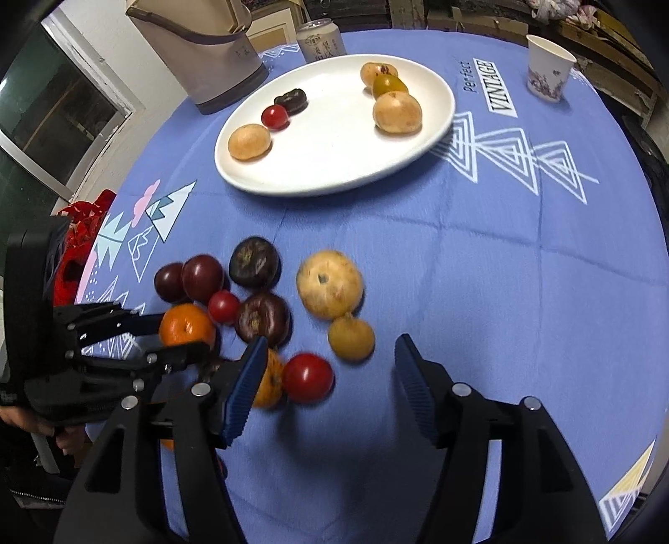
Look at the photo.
Operator: In three-dimensional space, how far apart are the red tomato near x=308, y=378 and the point at x=443, y=291? Reply in plain English.
Robot: Measured point to point, the red tomato near x=308, y=378 and the point at x=443, y=291 are 4.0 in apart.
Operator: how far away is the small tan fruit near x=350, y=338 from the point at x=121, y=203
Reply in plain English.
Robot: A string stretched from the point at x=121, y=203 to the small tan fruit near x=350, y=338 would measure 19.1 in.
Operator: the small tan fruit near x=350, y=338 or the point at x=121, y=203 nearer to camera
Reply in plain English.
Robot: Between the small tan fruit near x=350, y=338 and the point at x=121, y=203, the one that comes first in depth is the small tan fruit near x=350, y=338.
Operator: How far back from the lens is the point at x=423, y=144? Reply in plain English.
Robot: The point at x=423, y=144 sits 6.3 in from the camera.
Operator: please estimate depth for the red tomato near x=308, y=378
Reply in plain English.
Robot: From where the picture was taken, the red tomato near x=308, y=378 is about 5.5 in away.
Operator: Quick one: depth of the point at x=139, y=241? Reply in plain English.
Robot: From the lens, the point at x=139, y=241 is about 11.3 in away.
